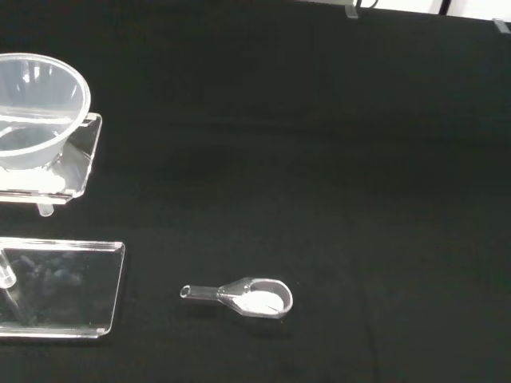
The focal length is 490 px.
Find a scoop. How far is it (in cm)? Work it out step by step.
Location: (248, 298)
Opposite edges: (180, 293), (292, 300)
Apparent size = √((292 - 180)² + (300 - 293)²) = 112 px
Real size ≈ 10.8 cm
Depth = focal length · real size / apparent size = 490 · 10.8 / 112 = 47.2 cm
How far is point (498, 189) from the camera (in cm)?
62.3
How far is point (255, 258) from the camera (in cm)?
50.8
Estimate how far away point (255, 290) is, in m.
0.472
